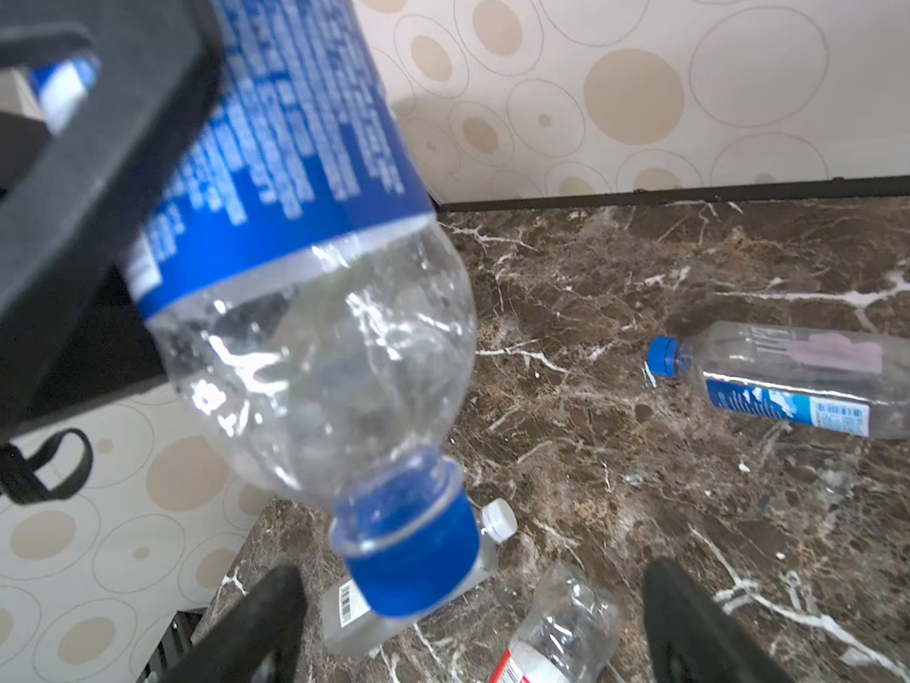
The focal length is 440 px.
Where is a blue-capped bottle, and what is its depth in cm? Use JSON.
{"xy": [798, 381], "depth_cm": 28.5}
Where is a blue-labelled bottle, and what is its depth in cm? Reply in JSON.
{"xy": [308, 271], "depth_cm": 7.1}
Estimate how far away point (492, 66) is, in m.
0.506
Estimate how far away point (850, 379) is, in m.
0.268
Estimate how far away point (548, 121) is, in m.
0.536
